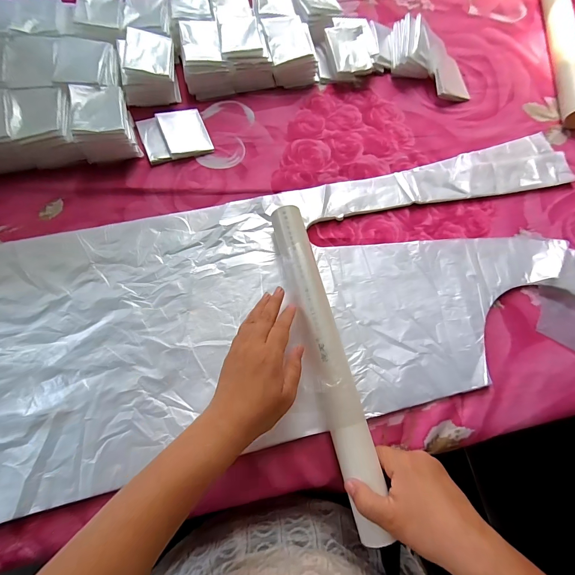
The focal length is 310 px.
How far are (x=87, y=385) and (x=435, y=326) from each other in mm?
406

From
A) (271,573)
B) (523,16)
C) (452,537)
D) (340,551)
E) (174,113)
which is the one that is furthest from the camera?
(523,16)

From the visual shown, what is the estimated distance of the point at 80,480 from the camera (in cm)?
30.6

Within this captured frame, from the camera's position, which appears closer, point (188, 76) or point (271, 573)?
point (271, 573)

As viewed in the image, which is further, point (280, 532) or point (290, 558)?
point (280, 532)

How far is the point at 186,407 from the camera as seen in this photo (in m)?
0.336

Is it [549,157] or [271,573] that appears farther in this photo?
[549,157]

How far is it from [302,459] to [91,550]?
7.49 inches

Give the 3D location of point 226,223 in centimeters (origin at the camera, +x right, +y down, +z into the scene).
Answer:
(-8.1, -8.5, 40.8)

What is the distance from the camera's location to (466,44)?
55.8cm

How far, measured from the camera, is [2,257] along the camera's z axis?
1.233 feet

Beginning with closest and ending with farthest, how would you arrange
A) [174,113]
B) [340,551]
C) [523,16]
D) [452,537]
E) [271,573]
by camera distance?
[452,537], [271,573], [340,551], [174,113], [523,16]

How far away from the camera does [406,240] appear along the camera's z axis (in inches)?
16.55

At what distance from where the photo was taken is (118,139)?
1.336 feet

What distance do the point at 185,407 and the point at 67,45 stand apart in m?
0.521

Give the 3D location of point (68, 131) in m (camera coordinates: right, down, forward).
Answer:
(-0.280, -0.200, 0.393)

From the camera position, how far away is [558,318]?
39.2 cm

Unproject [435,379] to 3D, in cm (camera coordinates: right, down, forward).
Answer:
(16.9, 10.5, 35.0)

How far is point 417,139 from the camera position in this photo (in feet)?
1.570

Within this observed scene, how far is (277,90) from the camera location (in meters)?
0.504

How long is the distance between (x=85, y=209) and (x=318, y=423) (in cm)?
40.6

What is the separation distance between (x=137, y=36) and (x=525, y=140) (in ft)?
2.001

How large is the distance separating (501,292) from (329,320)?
233 millimetres
